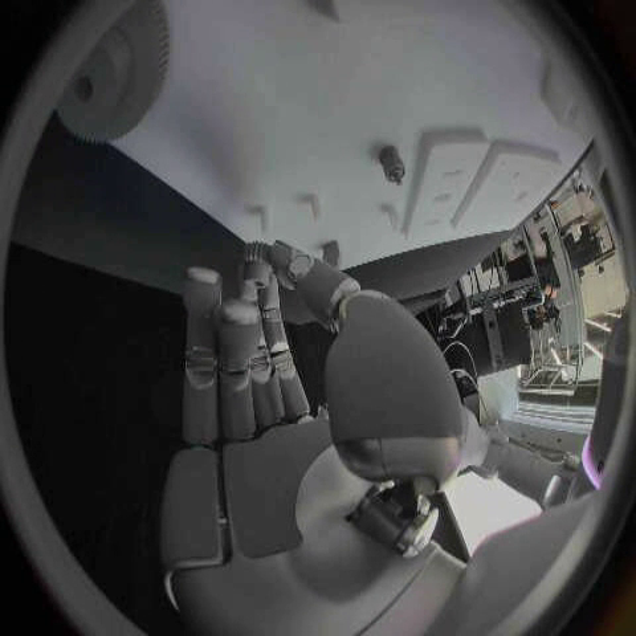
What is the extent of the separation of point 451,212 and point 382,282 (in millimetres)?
226

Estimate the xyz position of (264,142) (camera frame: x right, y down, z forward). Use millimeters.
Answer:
(-27, -77, 79)

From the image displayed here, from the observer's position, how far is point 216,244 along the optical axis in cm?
15.4

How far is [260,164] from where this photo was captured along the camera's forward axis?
9.1 centimetres

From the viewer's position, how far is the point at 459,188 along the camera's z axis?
0.359ft

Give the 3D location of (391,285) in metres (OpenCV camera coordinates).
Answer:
(0.187, -0.060, 0.402)

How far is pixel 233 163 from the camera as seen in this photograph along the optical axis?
8.5 centimetres

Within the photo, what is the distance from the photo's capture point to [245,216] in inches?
5.02

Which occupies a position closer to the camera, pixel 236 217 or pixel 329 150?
pixel 329 150

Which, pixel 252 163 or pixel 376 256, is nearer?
pixel 252 163

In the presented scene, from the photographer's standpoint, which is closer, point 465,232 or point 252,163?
point 252,163

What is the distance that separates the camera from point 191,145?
0.065m

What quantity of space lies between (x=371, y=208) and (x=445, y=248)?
19.3 cm

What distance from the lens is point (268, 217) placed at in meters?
0.133

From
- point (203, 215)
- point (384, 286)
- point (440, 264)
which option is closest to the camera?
point (203, 215)

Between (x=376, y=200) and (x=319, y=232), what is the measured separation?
6.0 centimetres

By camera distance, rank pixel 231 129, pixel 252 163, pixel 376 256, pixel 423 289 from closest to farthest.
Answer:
1. pixel 231 129
2. pixel 252 163
3. pixel 376 256
4. pixel 423 289

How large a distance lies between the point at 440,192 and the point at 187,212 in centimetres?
20.6

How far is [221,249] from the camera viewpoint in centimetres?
16.5

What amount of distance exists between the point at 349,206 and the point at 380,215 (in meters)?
0.038

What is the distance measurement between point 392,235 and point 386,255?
0.048 m

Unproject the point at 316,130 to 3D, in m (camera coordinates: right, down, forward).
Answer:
(0.002, -0.081, 0.077)

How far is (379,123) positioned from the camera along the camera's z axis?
74 mm
